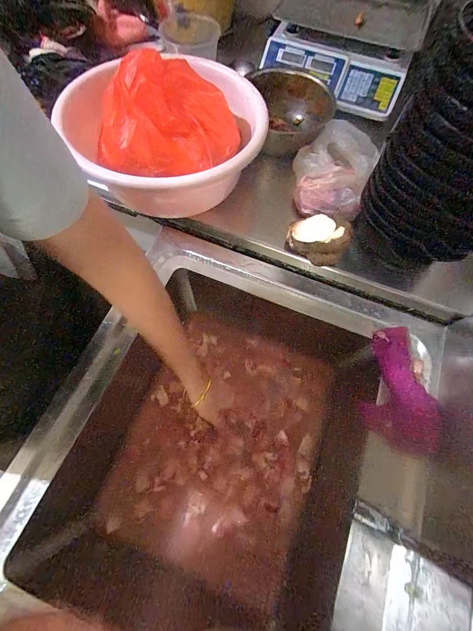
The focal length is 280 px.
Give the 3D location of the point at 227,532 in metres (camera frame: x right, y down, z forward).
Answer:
(-0.019, 0.432, 0.552)

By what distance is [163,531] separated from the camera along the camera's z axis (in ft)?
1.805

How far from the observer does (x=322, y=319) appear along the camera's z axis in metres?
0.521

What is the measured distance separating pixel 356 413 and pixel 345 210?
1.281 feet

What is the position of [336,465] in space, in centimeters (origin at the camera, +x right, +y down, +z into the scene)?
(20.3, 30.2, 55.9)

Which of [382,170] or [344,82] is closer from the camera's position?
[382,170]

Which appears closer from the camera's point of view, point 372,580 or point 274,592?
point 372,580

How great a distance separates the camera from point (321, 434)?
58.3 cm

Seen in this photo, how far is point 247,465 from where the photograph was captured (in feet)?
1.982

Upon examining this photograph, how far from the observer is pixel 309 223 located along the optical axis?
0.455 m

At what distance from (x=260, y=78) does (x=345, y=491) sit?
93.4cm

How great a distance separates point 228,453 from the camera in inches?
24.33

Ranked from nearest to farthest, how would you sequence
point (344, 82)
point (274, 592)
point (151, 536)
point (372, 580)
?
1. point (372, 580)
2. point (274, 592)
3. point (151, 536)
4. point (344, 82)

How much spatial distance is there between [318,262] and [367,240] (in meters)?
0.095

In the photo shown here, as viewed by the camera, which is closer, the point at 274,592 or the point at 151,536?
the point at 274,592

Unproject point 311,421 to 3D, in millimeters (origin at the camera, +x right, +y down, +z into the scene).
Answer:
(161, 228, 594)

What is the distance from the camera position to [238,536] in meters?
0.546

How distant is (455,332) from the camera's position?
0.471 metres

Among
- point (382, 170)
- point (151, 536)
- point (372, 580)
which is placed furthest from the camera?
point (151, 536)

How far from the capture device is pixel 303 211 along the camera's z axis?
53.5cm

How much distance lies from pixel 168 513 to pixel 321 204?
682 millimetres

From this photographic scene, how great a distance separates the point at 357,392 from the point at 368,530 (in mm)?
227

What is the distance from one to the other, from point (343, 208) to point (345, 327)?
216 millimetres
